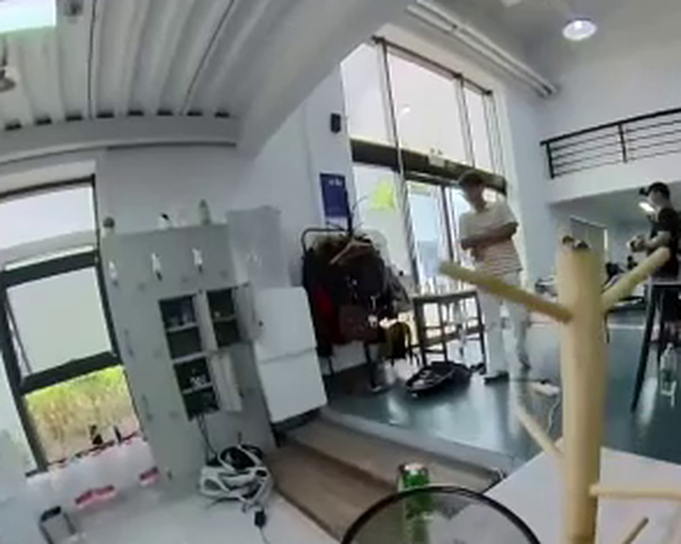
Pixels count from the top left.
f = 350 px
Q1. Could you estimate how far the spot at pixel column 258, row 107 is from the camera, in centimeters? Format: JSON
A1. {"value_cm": 312.7}

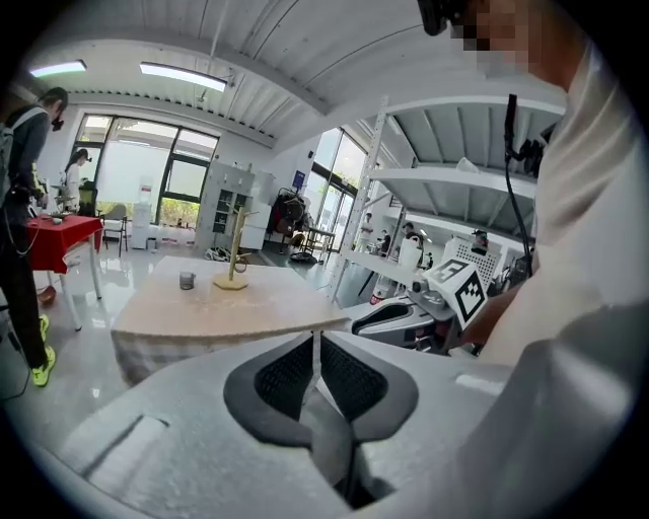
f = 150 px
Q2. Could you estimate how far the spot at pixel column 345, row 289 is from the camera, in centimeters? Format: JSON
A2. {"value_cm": 244.1}

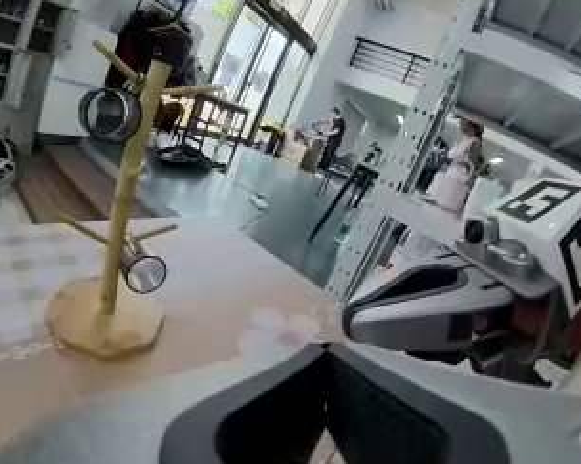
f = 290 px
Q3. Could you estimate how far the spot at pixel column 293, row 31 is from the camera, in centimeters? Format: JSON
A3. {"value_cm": 483.7}

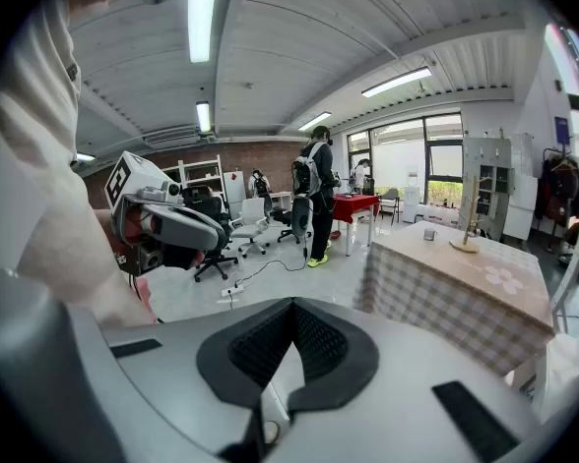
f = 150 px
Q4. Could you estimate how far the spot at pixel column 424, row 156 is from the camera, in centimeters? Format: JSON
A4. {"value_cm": 257.7}

